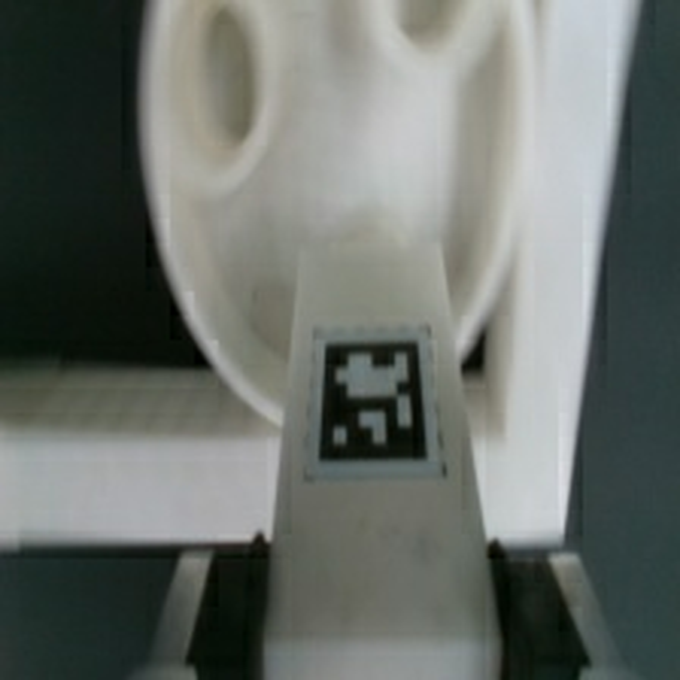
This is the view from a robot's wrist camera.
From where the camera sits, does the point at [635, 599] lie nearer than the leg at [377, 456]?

No.

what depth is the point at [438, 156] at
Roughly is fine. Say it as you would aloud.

Fourteen centimetres.

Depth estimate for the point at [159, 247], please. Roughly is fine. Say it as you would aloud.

Sixteen centimetres.

